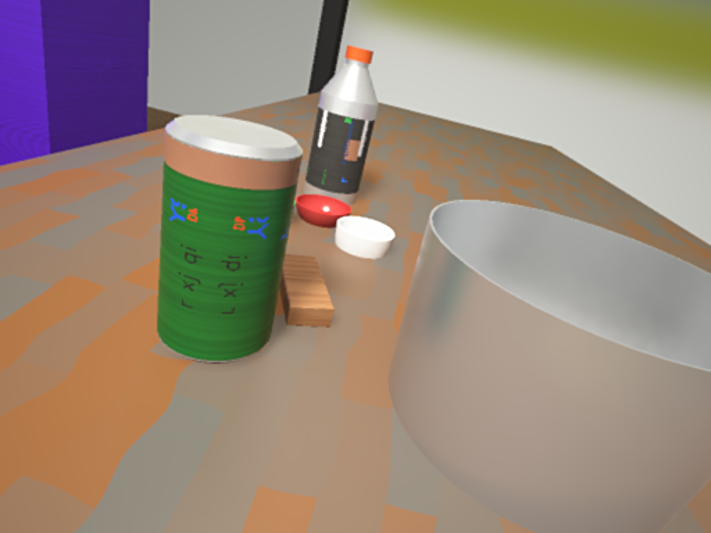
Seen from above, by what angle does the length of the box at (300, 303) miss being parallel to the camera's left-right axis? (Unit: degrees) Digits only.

76

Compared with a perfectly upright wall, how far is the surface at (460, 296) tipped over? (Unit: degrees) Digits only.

2

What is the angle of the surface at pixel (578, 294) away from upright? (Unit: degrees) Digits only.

3

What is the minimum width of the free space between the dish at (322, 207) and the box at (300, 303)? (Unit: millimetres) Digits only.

100

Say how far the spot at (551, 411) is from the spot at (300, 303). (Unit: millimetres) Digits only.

168

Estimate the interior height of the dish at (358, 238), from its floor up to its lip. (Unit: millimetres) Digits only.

17

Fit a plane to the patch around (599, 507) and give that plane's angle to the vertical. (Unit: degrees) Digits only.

3

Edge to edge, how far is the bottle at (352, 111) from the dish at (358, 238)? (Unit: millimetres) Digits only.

86

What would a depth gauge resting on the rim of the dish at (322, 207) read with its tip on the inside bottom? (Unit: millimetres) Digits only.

15

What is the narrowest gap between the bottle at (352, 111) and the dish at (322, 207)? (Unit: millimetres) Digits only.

28

